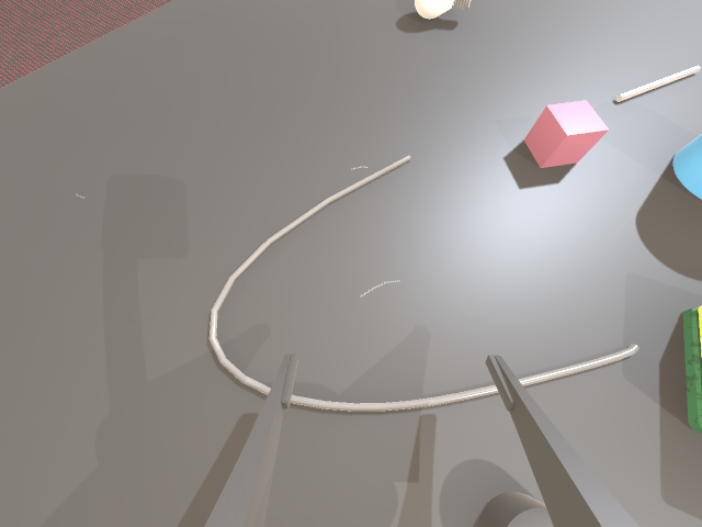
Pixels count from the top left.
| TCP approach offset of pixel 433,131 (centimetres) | 14 |
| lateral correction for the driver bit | right |
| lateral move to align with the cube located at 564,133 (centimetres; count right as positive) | 10 |
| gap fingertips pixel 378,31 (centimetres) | 27 |
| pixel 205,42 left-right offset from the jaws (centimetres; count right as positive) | -14 |
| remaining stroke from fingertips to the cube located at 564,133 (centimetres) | 10 |
